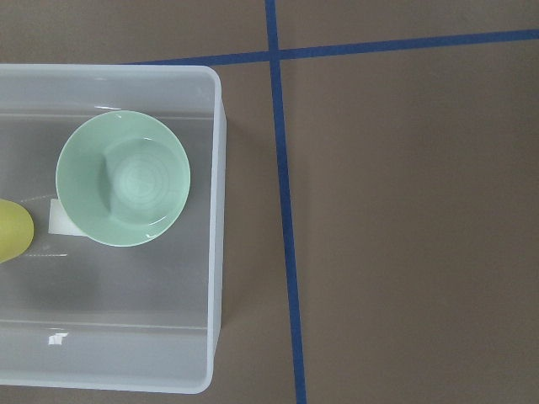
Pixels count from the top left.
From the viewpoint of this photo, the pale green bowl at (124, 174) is 38.6 centimeters away.
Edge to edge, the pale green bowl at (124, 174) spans 11.7 centimeters.
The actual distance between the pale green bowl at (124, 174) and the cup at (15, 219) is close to 10.5 centimeters.
